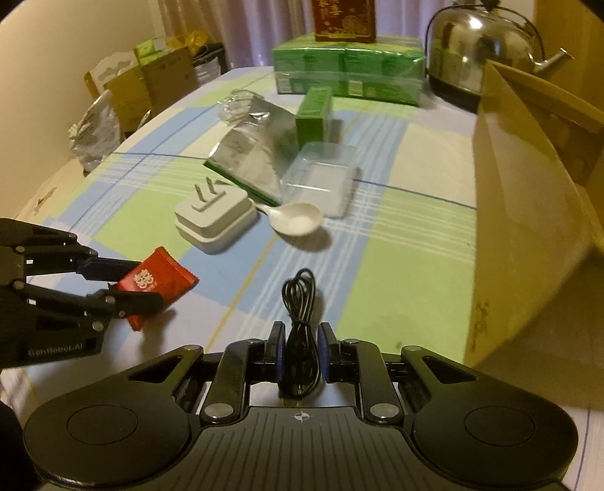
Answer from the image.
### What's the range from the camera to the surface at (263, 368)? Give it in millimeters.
91

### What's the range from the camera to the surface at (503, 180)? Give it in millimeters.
154

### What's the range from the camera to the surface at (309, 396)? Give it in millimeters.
151

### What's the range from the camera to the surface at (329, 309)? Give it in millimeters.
192

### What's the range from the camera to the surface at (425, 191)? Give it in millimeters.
262

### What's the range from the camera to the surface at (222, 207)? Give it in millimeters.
231

